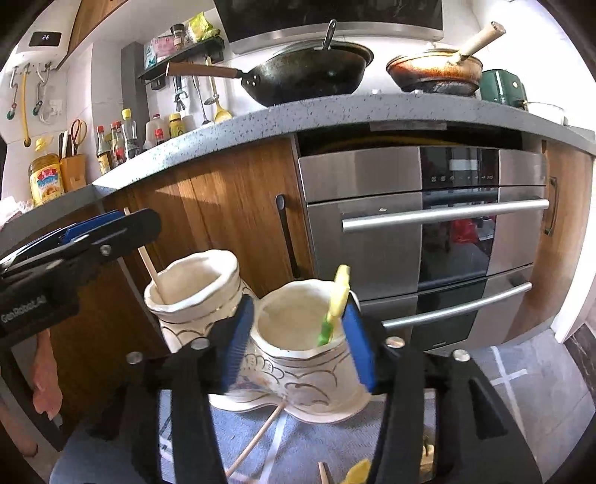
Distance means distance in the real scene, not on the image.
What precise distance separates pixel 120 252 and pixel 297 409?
187 millimetres

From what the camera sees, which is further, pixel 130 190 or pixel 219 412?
pixel 130 190

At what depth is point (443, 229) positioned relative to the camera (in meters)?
0.36

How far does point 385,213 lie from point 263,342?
0.30 meters

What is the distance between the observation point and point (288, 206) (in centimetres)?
36.6

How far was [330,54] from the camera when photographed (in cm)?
37.3

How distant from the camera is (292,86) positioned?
0.44m

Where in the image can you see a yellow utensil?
[355, 473]

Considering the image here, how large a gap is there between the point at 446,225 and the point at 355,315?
35.6 centimetres

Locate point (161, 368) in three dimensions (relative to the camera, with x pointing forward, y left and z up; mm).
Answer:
(66, 51, -47)

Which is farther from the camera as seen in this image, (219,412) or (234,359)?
(219,412)

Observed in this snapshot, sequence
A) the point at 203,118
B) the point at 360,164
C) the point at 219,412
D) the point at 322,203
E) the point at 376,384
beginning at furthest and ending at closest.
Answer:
the point at 203,118
the point at 322,203
the point at 360,164
the point at 219,412
the point at 376,384

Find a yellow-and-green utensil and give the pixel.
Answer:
[335, 302]

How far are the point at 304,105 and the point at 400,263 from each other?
0.31 metres

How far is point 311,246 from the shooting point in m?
0.40

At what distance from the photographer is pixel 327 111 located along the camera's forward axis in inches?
10.80

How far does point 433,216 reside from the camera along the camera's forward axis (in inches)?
11.99

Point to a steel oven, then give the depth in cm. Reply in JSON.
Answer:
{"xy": [428, 231], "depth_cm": 36.1}

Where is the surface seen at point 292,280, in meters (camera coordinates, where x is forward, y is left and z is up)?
(0.420, 0.005, -0.067)

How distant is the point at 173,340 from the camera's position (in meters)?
0.14
